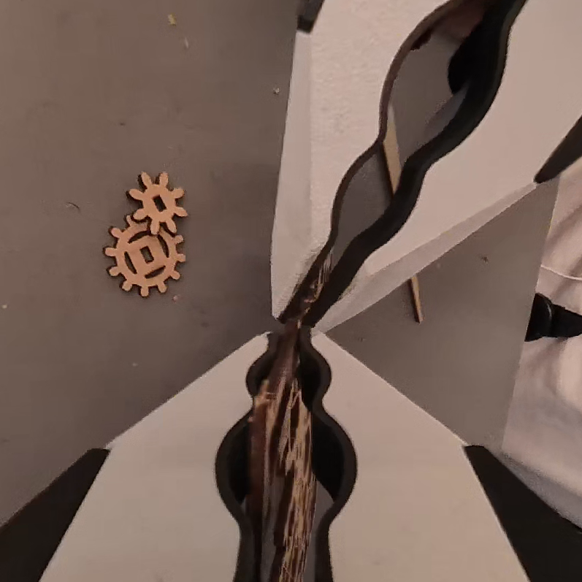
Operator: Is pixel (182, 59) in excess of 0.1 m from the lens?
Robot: yes
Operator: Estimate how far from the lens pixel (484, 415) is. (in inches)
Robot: 14.1 in
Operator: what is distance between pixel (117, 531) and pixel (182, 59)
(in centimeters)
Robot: 17.5 cm
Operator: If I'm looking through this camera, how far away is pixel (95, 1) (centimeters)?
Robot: 19.5 cm
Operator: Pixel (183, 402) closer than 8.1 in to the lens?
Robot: yes
